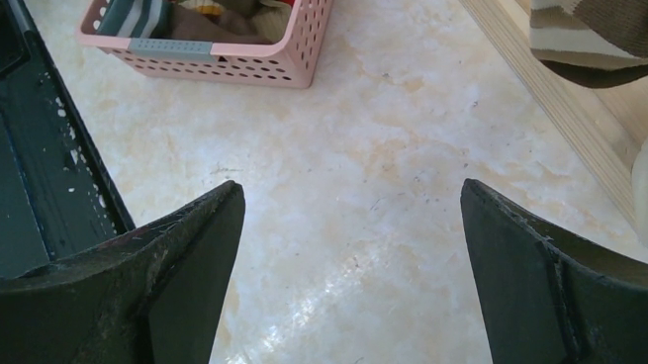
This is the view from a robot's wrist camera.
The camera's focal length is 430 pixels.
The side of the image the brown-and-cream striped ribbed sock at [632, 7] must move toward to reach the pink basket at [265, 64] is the left.
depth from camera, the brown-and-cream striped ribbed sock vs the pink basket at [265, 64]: closer
